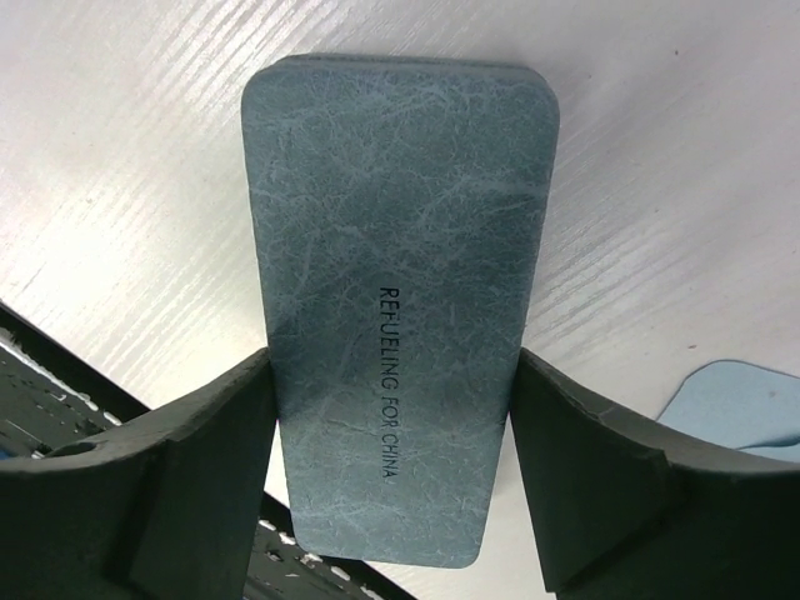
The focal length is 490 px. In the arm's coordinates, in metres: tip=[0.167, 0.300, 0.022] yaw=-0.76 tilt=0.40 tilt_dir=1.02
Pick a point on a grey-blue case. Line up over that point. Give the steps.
Grey-blue case: at (398, 171)
Spot straight below the gripper: (393, 356)
Error right in the picture ≈ 0.002 m
Error up in the picture ≈ 0.061 m
Picture right, in the arm's axes = (cos(yaw), sin(yaw)) = (cos(-0.76), sin(-0.76)) = (0.725, -0.689)
Picture up, in the arm's axes = (-sin(yaw), cos(yaw)) = (0.689, 0.725)
Move = error right * picture right + error up * picture up = 0.002 * (0.725, -0.689) + 0.061 * (0.689, 0.725) = (0.043, 0.043) m
New position = tip + move = (0.167, 0.300) + (0.043, 0.043) = (0.210, 0.343) m
Distance to move = sqrt(0.043^2 + 0.043^2) = 0.061 m
Already lined up (within 0.02 m)? 0.061 >= 0.02, so no
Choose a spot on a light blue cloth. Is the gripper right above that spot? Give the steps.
Light blue cloth: at (734, 405)
Spot straight below the gripper: (393, 356)
Error right in the picture ≈ 0.115 m
Error up in the picture ≈ -0.023 m
Picture right, in the arm's axes = (cos(yaw), sin(yaw)) = (cos(-0.76), sin(-0.76)) = (0.725, -0.689)
Picture up, in the arm's axes = (-sin(yaw), cos(yaw)) = (0.689, 0.725)
Move = error right * picture right + error up * picture up = 0.115 * (0.725, -0.689) + (-0.023) * (0.689, 0.725) = (0.068, -0.096) m
New position = tip + move = (0.167, 0.300) + (0.068, -0.096) = (0.235, 0.204) m
Distance to move = sqrt(0.068^2 + (-0.096)^2) = 0.118 m
Lined up (within 0.02 m)? 0.118 >= 0.02, so no
